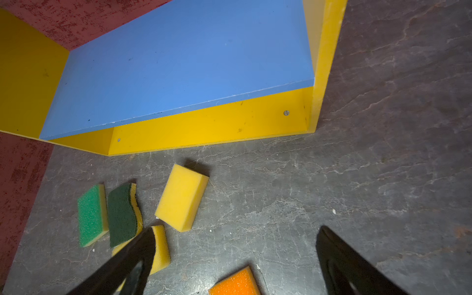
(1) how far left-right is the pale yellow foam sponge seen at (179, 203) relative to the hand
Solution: left 99mm
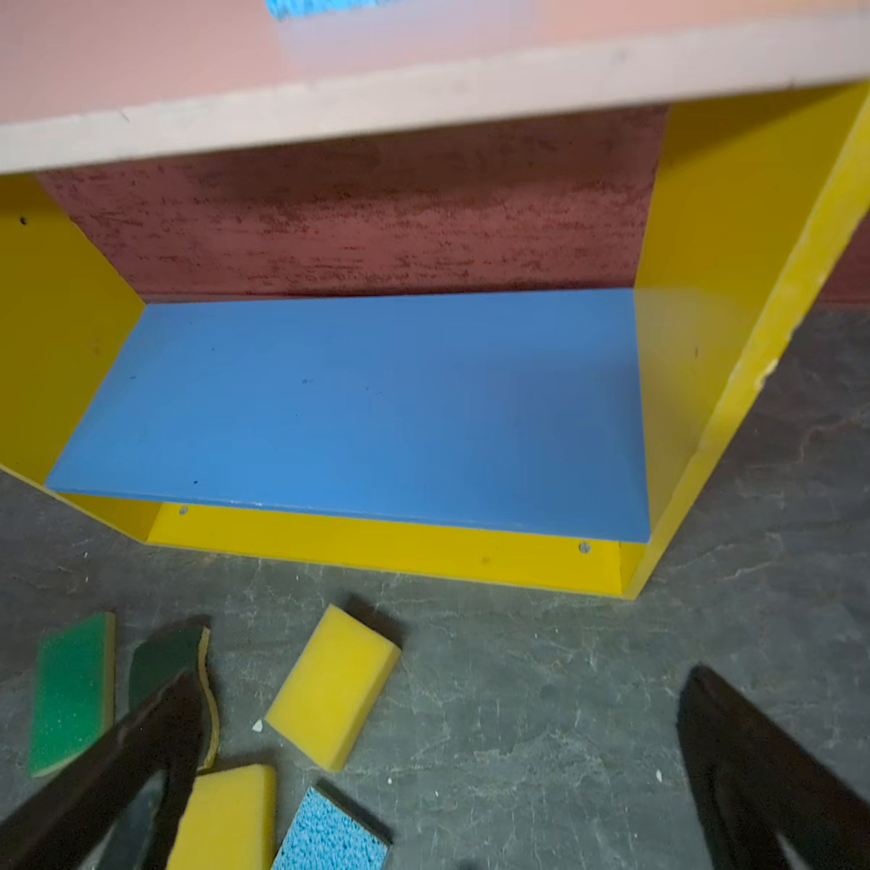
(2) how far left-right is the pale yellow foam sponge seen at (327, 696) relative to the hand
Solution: left 87mm
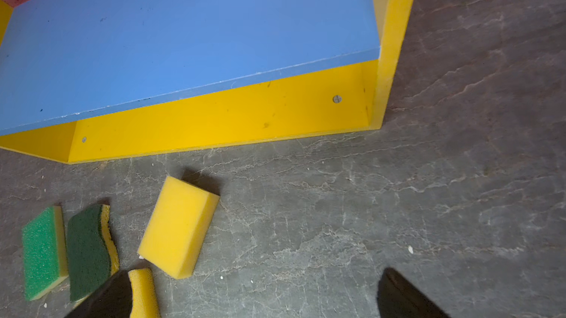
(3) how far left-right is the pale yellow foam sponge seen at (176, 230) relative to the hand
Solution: left 91mm
